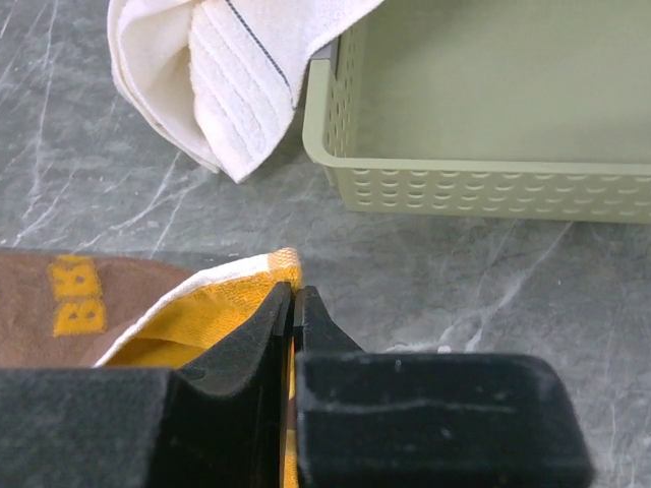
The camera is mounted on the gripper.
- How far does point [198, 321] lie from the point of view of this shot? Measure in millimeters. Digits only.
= 180
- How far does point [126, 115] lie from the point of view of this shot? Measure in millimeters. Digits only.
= 348
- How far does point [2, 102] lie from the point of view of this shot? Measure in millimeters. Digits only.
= 370
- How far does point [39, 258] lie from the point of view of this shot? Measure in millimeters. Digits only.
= 311
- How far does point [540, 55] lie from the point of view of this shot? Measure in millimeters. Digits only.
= 314
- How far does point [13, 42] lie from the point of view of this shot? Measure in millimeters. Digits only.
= 392
